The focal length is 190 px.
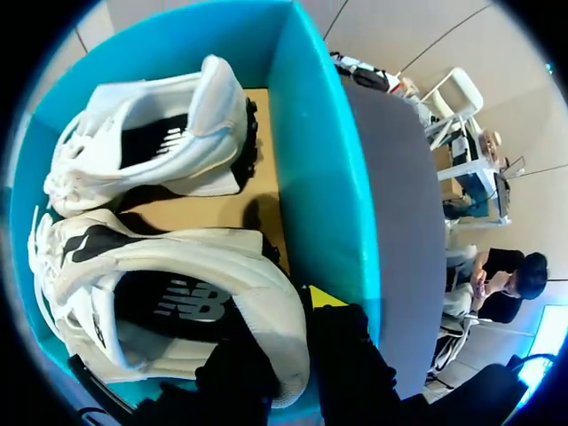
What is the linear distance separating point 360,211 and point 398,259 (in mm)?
222

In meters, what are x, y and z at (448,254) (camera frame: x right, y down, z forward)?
(0.862, 0.203, 0.787)

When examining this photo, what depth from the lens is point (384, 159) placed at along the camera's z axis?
25.1 centimetres

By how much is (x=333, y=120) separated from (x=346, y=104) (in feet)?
0.034

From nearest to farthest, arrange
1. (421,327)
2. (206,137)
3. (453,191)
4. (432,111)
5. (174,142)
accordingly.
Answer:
(206,137) → (174,142) → (421,327) → (453,191) → (432,111)

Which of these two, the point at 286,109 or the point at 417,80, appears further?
the point at 417,80

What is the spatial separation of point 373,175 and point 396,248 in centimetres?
11.2

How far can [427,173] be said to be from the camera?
0.917 feet

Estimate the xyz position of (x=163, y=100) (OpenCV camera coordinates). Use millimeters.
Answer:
(-115, -102, 107)

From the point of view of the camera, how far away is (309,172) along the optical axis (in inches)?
4.43

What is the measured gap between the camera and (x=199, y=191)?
0.164 metres

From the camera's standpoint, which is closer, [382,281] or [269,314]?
[269,314]

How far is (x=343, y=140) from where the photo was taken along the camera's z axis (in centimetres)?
7.1

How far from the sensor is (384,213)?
0.797ft

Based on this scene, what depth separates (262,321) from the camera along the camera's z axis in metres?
0.065

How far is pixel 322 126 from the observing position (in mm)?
85

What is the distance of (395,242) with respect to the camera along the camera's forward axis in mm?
244

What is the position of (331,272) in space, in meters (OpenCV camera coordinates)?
(0.020, 0.030, 0.101)

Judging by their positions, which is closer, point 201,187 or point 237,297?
point 237,297

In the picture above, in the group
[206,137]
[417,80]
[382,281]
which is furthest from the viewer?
[417,80]

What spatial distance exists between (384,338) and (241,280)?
28.4 cm

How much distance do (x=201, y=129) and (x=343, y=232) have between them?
93mm
